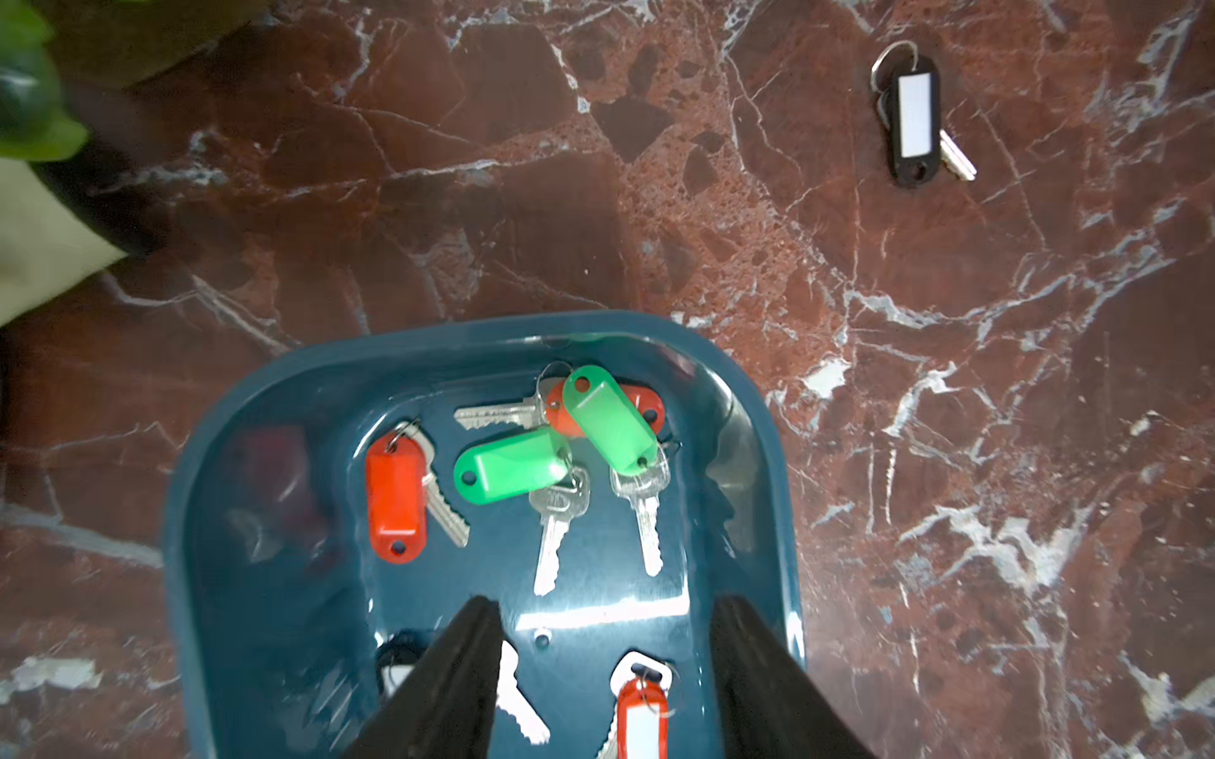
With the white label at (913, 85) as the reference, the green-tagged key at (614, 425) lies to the left in the picture.
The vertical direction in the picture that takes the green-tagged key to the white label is up.
